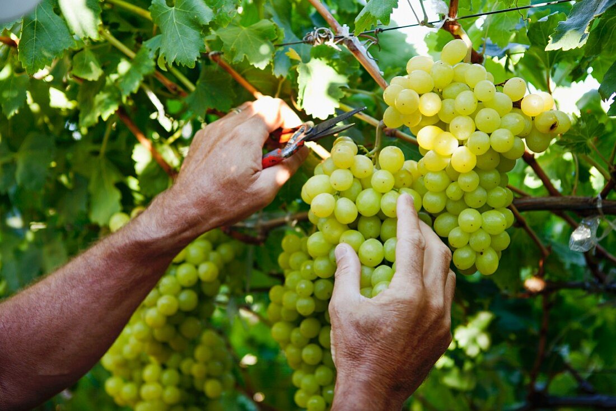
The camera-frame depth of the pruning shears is 92 cm.
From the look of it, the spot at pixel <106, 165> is 118 cm from the camera.
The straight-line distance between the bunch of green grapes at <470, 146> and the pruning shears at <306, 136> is 18 cm.
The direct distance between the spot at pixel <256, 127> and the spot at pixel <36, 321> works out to 34 cm.
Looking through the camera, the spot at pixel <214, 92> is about 102 cm away.
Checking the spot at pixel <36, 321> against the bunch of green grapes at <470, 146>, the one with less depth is the bunch of green grapes at <470, 146>.
